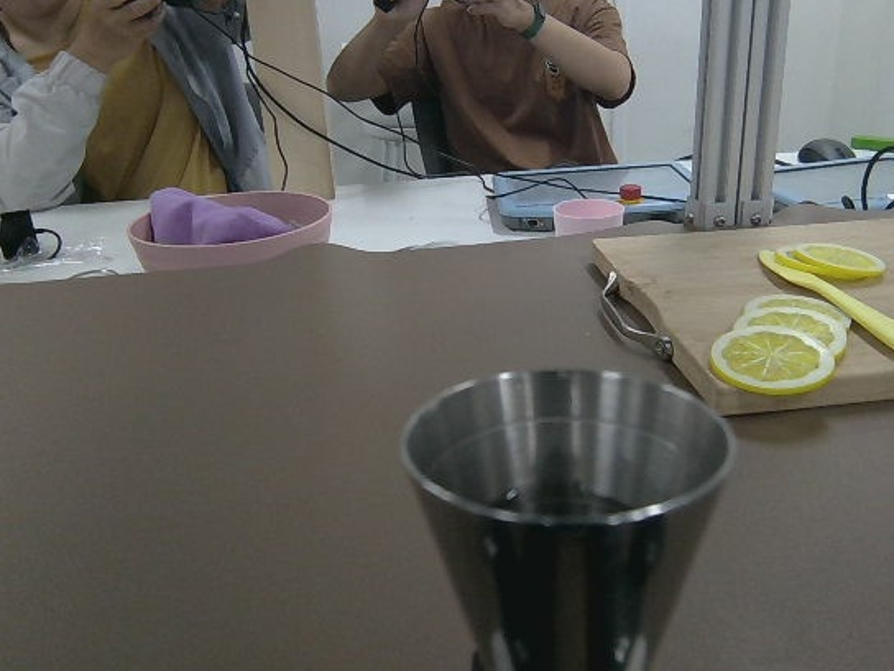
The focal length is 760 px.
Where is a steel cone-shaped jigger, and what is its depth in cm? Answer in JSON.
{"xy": [571, 485], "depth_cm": 19.9}
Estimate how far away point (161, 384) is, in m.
0.43
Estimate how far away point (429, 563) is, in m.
0.29
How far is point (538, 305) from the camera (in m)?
0.52
